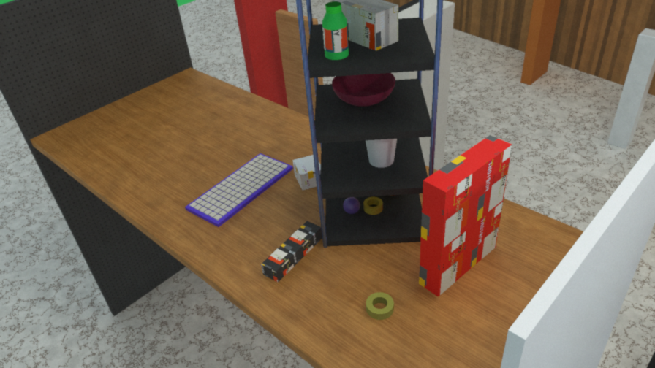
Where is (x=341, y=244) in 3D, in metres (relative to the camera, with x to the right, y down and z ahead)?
(0.033, 0.147, 1.298)

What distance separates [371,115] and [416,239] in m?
0.332

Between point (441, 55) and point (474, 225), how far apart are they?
1.581 m

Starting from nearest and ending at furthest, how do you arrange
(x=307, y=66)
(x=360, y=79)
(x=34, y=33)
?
1. (x=307, y=66)
2. (x=360, y=79)
3. (x=34, y=33)

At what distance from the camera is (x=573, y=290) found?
0.695 meters

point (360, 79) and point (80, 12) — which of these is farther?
point (80, 12)

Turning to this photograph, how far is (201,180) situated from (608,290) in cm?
107.7

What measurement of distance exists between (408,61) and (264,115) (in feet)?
2.945

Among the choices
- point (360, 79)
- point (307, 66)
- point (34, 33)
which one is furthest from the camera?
point (34, 33)

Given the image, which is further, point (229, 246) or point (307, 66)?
point (229, 246)

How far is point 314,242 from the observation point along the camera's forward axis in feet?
4.272

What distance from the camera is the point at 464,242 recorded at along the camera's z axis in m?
1.125

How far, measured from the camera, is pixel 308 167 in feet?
4.845

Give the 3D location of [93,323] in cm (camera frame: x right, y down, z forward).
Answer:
(-103.8, 62.0, 236.5)

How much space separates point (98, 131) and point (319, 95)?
966mm

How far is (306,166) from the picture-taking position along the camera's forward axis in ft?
4.856

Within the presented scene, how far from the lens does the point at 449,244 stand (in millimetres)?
1081

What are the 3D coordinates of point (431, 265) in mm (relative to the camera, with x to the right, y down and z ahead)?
(218, 170, 1116)

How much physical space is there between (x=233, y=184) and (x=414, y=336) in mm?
689

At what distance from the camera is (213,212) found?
141.4 centimetres

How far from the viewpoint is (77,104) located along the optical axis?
1.902 meters

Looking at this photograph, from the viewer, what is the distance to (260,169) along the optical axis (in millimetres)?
1558

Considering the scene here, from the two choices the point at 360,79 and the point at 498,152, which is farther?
the point at 360,79
